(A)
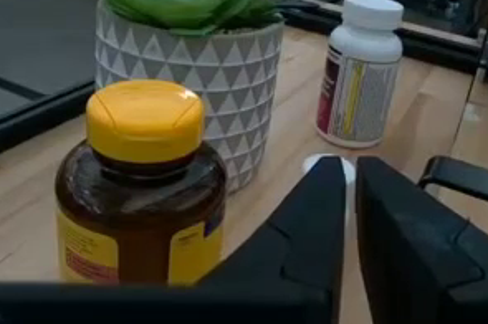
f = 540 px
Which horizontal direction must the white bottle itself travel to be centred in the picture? Left
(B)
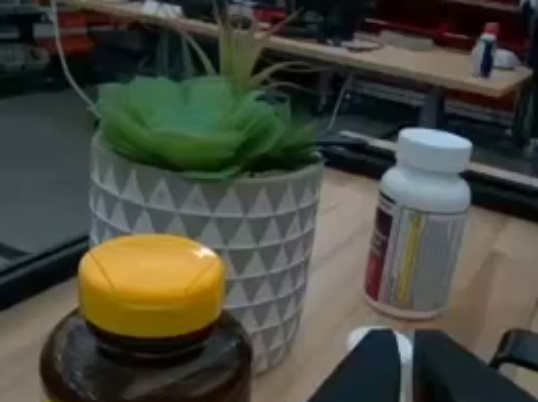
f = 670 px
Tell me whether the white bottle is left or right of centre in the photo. Right
